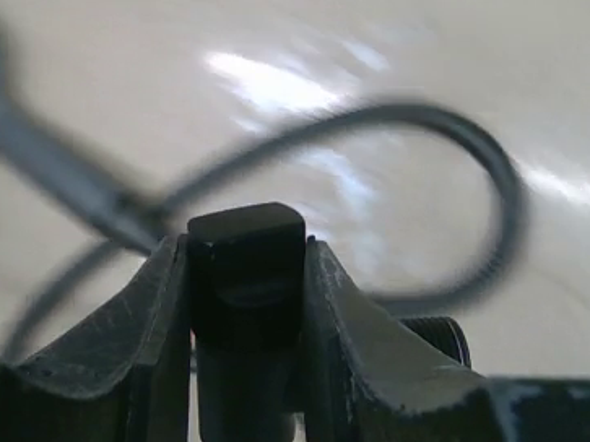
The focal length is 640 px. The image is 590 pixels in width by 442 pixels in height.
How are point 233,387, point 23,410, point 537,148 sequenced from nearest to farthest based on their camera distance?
point 23,410
point 233,387
point 537,148

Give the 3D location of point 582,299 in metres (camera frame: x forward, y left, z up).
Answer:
(0.309, -0.134, -0.036)

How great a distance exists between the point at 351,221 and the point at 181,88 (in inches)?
5.16

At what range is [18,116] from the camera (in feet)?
1.285

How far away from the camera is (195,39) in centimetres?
37.4

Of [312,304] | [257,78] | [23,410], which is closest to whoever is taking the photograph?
[23,410]

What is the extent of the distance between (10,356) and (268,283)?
338 mm

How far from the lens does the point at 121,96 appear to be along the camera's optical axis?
390 mm

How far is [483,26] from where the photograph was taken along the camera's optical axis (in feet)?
1.061

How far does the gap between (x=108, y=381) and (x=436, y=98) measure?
0.946 feet

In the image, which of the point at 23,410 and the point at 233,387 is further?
the point at 233,387

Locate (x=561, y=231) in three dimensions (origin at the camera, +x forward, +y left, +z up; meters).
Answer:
(0.312, -0.126, -0.005)

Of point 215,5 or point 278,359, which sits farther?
point 215,5

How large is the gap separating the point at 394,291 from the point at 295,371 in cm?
19.5

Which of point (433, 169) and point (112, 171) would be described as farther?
point (112, 171)

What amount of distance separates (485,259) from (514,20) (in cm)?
12.0

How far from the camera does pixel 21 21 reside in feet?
1.367

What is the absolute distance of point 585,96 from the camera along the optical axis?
309 mm

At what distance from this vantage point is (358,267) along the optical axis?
342 mm

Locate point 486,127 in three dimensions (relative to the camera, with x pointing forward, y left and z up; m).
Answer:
(0.322, -0.095, 0.047)

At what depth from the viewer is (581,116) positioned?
1.015ft

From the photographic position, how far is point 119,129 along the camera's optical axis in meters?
0.390

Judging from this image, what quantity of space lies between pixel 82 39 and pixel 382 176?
0.708ft
